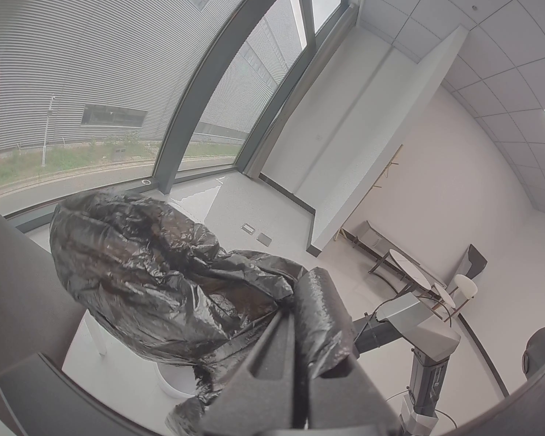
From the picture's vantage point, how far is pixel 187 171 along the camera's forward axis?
1.72 metres

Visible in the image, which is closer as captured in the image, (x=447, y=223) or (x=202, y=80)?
(x=202, y=80)

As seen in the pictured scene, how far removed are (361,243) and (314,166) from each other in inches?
55.20

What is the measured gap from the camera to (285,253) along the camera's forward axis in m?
1.67

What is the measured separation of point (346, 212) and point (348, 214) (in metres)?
0.03

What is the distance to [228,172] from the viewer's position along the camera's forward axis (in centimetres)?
250.2

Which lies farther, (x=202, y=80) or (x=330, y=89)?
(x=330, y=89)

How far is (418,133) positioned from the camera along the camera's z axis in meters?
2.11

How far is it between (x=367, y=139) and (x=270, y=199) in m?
1.60

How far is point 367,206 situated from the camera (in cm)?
263.8

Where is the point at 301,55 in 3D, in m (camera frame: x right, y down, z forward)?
(0.331, -2.141, 1.978)

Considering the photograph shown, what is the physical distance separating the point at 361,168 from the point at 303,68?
1.59m

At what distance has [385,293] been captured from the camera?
6.631 feet

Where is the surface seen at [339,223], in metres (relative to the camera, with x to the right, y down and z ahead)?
(0.632, 0.060, 1.731)

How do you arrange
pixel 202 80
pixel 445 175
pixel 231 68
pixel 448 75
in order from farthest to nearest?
pixel 445 175
pixel 448 75
pixel 231 68
pixel 202 80

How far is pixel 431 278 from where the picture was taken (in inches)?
102.20

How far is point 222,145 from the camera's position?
2064mm

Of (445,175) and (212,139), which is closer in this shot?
(212,139)

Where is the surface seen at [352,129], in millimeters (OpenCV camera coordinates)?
(1141, -1291, 2437)

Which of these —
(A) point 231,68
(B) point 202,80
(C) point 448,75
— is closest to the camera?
(B) point 202,80

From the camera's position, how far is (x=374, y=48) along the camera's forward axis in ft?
6.28

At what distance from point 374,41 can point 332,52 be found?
2.568 ft

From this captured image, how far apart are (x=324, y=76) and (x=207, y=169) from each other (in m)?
2.09
